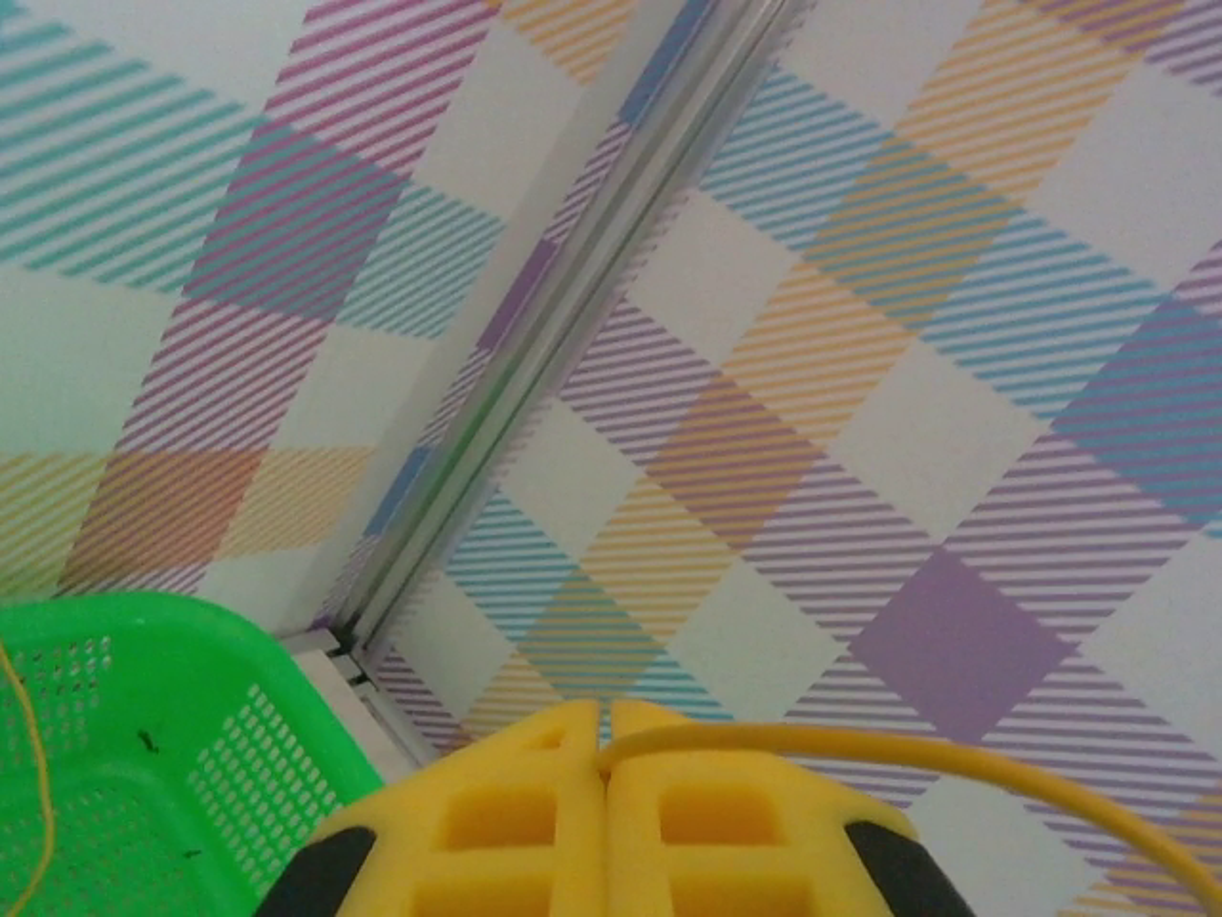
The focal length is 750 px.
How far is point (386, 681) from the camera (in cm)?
60.3
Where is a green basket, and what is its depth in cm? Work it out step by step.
Location: (197, 753)
Opposite edges: (49, 765), (350, 740)
Apparent span = √((350 − 49)² + (765 − 740)²) = 302 px
Actual span ≈ 15.0 cm
Distance from the camera = focal length × actual span / apparent span = 750 × 15.0 / 302 = 37.3 cm
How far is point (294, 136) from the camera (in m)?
0.319
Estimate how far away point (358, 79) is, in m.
0.324
